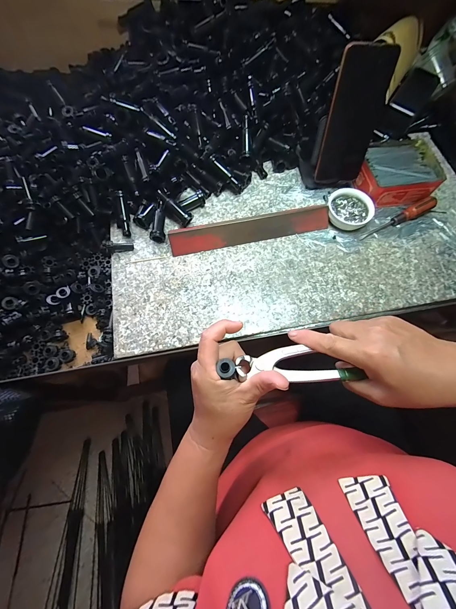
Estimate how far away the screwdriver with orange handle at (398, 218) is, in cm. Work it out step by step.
Opposite edges: (359, 239), (437, 200)
Physical span ≈ 14.4 cm
Apparent span = sqrt((437 - 359)^2 + (239 - 200)^2) = 87 px
Focal length ≈ 250 px
Depth = focal length * physical span / apparent span = 250 * 14.4 / 87 = 41.4 cm
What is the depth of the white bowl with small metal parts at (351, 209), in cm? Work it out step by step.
Opposite edges: (328, 209), (375, 209)
Physical span ≈ 7.8 cm
Apparent span = 375 - 328 = 47 px
Depth = focal length * physical span / apparent span = 250 * 7.8 / 47 = 41.5 cm
